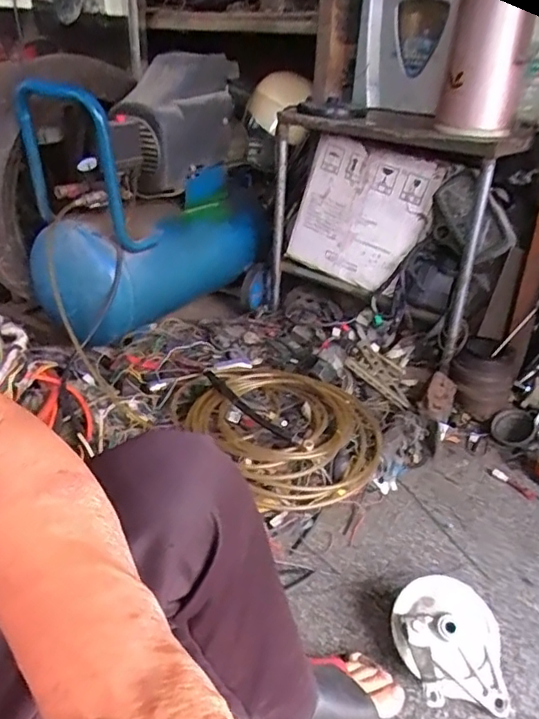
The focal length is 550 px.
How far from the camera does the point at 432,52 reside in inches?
54.82

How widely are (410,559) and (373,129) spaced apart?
88.8 cm

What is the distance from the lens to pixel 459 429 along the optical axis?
43.70 inches

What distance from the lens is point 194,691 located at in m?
0.185

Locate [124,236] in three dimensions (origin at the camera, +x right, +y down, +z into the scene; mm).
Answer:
(-289, -245, 1098)

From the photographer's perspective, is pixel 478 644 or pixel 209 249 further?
pixel 209 249

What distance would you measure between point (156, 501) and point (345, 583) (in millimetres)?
576

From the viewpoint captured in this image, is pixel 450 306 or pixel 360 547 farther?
pixel 450 306

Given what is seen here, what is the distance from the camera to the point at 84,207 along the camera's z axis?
1151mm

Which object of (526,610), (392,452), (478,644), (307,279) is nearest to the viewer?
(478,644)

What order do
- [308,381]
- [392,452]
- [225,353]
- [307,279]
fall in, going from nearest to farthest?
[392,452] < [308,381] < [225,353] < [307,279]

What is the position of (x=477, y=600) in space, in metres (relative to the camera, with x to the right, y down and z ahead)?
(0.270, 0.313, 0.715)

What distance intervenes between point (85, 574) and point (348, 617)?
2.012ft

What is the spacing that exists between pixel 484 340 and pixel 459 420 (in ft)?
0.629

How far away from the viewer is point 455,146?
107.3 centimetres

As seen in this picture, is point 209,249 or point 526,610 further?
point 209,249

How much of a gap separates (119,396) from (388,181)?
73.6 centimetres

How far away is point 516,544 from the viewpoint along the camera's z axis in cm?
87.2

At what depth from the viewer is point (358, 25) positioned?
4.549ft

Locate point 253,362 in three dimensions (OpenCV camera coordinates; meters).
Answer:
(-0.036, 0.008, 1.237)

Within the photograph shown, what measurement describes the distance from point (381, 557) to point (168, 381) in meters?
0.525

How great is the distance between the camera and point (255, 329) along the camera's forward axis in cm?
134.9

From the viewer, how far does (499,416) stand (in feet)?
3.657
